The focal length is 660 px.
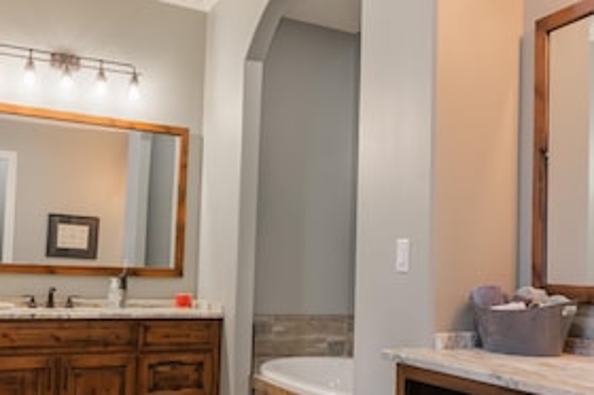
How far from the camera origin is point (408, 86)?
7.74ft

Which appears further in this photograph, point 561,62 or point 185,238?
point 185,238

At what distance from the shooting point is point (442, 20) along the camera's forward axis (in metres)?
2.24

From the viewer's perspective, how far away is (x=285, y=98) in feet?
13.8

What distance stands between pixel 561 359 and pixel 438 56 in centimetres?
106

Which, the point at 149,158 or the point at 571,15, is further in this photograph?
the point at 149,158

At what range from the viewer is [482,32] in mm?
2326

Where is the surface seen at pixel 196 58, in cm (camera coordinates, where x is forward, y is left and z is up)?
(446, 65, 90)

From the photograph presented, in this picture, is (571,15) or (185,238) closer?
(571,15)

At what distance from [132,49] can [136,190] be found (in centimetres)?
88

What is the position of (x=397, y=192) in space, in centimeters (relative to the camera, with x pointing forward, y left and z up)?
(237, -37, 2)

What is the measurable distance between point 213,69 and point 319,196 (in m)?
1.06

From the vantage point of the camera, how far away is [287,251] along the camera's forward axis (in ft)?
13.4

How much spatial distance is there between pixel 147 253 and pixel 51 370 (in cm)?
97

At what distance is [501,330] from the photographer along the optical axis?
1993mm

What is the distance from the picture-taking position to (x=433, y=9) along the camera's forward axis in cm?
225

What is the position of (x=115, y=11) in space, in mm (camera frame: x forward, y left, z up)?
(4291, 1114, 1142)

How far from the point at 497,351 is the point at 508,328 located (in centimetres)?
9

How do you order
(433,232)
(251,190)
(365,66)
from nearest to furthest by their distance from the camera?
(433,232), (365,66), (251,190)

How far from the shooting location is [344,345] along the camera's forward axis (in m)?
4.07

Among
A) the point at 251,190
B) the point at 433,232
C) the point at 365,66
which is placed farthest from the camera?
the point at 251,190

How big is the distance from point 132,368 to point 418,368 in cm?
210

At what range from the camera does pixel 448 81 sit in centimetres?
223
